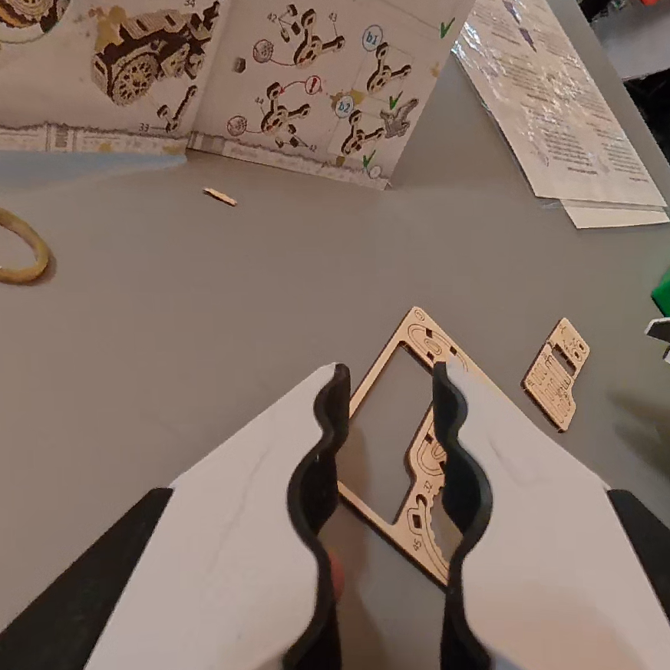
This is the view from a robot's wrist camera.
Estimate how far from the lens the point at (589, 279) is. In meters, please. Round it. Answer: 0.34 m
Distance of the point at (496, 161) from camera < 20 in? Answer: Yes
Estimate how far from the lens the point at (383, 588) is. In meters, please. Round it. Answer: 0.16 m
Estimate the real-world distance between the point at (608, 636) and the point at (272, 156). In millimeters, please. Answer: 195 mm
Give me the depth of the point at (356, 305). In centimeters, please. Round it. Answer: 22 cm
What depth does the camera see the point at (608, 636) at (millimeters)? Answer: 64 mm
